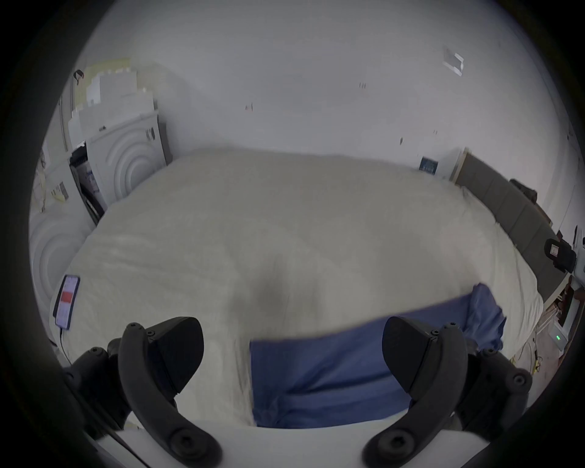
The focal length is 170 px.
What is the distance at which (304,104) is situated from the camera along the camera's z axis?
806mm

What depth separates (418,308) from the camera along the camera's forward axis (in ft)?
0.913

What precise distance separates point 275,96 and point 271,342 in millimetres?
1098

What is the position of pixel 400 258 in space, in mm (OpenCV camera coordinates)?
(266, 60, 375)

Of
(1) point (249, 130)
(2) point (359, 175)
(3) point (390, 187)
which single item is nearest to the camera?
(3) point (390, 187)

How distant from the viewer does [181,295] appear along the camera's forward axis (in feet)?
0.889

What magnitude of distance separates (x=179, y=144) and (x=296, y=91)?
2.836 ft

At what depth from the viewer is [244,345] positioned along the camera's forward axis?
0.745 ft

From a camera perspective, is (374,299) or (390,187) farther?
(390,187)

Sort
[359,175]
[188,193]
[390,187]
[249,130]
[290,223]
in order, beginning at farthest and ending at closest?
1. [249,130]
2. [359,175]
3. [390,187]
4. [188,193]
5. [290,223]

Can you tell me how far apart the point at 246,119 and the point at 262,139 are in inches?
6.43

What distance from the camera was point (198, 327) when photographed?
0.081 meters

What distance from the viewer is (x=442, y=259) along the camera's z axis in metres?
0.378

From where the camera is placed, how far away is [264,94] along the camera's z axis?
76.5 centimetres

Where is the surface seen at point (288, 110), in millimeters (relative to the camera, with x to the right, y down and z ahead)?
(-23, -718, 832)

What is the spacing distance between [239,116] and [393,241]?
40.81 inches

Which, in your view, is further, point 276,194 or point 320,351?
point 276,194

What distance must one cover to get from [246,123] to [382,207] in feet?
2.936

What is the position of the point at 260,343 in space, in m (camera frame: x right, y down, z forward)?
(-0.050, 0.170, 0.232)

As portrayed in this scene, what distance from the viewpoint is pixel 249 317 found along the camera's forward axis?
10.35 inches

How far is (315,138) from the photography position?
37.04 inches

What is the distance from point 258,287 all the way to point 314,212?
269mm

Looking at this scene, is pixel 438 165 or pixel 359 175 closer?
pixel 359 175
